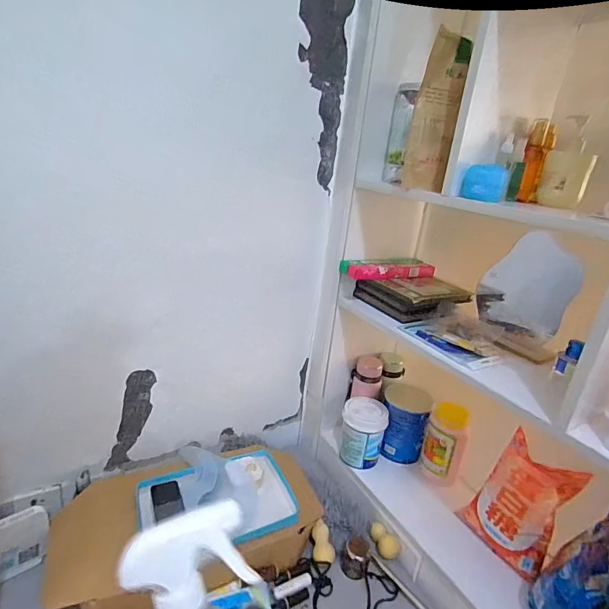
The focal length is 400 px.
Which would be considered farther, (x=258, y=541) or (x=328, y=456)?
(x=328, y=456)

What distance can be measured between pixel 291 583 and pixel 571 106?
1143mm

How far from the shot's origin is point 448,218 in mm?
1035

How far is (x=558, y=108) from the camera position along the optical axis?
2.899 ft

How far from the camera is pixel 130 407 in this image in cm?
89.9

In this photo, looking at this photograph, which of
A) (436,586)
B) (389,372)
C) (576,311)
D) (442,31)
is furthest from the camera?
(389,372)

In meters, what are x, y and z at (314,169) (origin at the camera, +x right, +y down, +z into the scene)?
(0.022, -0.310, 0.923)

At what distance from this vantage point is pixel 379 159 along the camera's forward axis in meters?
0.933

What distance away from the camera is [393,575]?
84.1 cm

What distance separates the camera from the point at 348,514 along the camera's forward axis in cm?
90.6

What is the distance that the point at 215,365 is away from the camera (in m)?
1.024

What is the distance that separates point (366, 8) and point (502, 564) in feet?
3.769

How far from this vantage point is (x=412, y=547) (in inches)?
34.40

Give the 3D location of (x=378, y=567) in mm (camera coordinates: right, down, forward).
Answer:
(155, 549, 841)

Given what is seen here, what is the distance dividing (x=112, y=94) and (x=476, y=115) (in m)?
0.612

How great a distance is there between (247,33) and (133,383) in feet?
2.429

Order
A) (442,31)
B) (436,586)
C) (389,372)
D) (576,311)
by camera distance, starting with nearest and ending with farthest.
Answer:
(442,31) → (576,311) → (436,586) → (389,372)

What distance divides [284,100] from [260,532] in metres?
0.871

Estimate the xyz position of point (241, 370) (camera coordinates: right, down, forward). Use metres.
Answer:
(-0.167, 0.176, 1.067)

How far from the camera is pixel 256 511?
81.9 cm

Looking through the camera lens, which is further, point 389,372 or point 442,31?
point 389,372

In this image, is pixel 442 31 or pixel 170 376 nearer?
pixel 442 31

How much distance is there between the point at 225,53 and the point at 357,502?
978 millimetres
